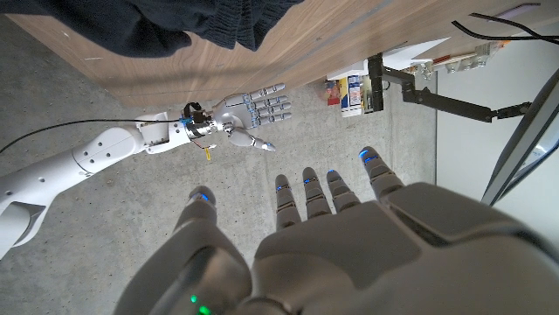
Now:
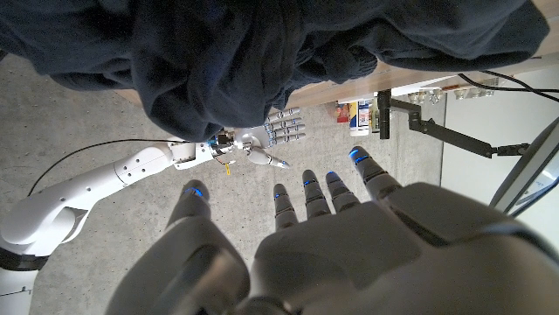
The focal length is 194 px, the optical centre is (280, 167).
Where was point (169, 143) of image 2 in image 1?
[137, 124]
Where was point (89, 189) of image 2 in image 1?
[43, 180]
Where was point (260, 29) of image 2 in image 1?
out of view
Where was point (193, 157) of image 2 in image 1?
[166, 140]
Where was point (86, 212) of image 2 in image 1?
[43, 208]
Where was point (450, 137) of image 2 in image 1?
[446, 105]
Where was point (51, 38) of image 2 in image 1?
out of view
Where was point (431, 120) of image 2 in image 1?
[425, 89]
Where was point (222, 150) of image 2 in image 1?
[199, 130]
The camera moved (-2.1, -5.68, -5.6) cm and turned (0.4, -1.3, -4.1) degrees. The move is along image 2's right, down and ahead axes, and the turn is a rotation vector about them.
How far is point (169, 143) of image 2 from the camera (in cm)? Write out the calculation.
In image 1: (137, 124)
Lens distortion: small
With the camera's turn undone = (137, 124) rotated by (-0.4, 1.3, 4.1) degrees = (147, 116)
Disparity in y = 116 − 143 = -27 px
Pixels from centre = 116 − 167 = -51 px
Depth = (focal length × move down − pixels from centre × move ahead) ÷ disparity = (194 × (-5.68) − (-51) × (-5.6)) ÷ (-27) = (-1101.92 − 285.6) ÷ (-27) = -1387.52 ÷ (-27) = 51.4 cm
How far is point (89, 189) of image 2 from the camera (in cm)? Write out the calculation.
In image 1: (43, 180)
Lens distortion: small
With the camera's turn undone = (43, 180) rotated by (-0.4, 1.3, 4.1) degrees = (53, 165)
Disparity in x = 53 − 89 = -36 px
Pixels from centre = 53 − 280 = -227 px
Depth = (focal length × move right − pixels from centre × move ahead) ÷ disparity = (194 × (-2.1) − (-227) × (-5.6)) ÷ (-36) = (-407.4 − 1271.2) ÷ (-36) = -1678.6 ÷ (-36) = 46.6 cm
